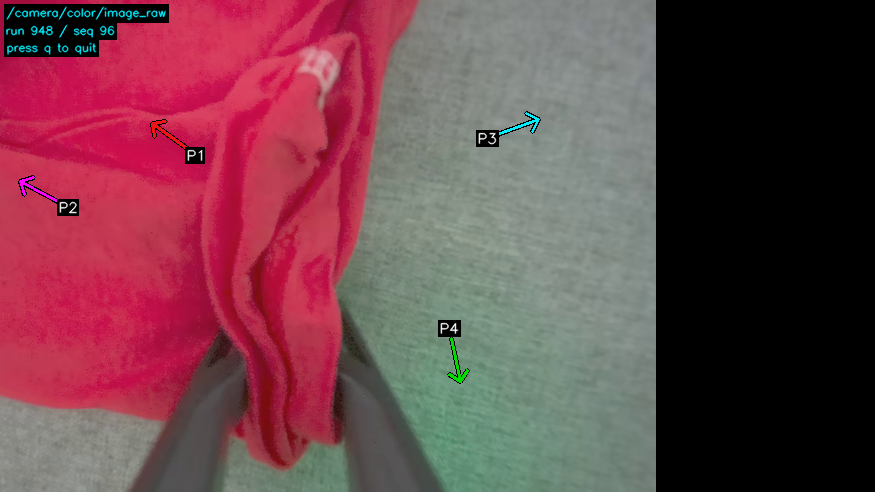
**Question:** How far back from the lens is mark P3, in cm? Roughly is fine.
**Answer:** 10 cm

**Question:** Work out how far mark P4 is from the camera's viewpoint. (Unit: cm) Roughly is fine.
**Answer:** 10 cm

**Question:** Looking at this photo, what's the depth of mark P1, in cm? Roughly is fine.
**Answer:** 8 cm

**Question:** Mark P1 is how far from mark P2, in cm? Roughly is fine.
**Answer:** 4 cm

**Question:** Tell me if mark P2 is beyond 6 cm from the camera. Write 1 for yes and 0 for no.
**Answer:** 1

